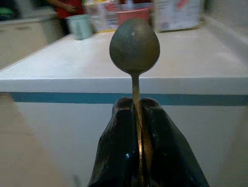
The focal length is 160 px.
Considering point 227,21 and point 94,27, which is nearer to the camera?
point 227,21

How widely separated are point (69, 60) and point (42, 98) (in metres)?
0.107

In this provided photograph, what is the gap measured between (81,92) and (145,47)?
0.195 meters

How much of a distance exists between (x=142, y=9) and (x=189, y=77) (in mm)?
321

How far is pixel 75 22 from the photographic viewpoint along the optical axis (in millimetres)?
536

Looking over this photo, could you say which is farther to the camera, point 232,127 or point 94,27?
point 94,27

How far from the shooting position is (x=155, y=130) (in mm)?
65

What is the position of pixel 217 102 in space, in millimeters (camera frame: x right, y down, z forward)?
(151, 17, 254)

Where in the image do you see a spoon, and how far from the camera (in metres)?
(134, 48), 0.116 metres

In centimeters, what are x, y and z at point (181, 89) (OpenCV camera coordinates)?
(8.8, -0.4, 24.1)

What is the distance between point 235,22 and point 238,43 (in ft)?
0.193

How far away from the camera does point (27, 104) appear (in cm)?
35.7

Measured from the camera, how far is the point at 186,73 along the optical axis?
0.812 feet

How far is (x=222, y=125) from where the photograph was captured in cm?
27.5

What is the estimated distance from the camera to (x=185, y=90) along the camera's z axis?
0.240 meters

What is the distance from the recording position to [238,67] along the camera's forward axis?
24.7cm

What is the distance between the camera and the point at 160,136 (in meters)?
0.063

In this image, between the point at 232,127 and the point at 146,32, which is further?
the point at 232,127
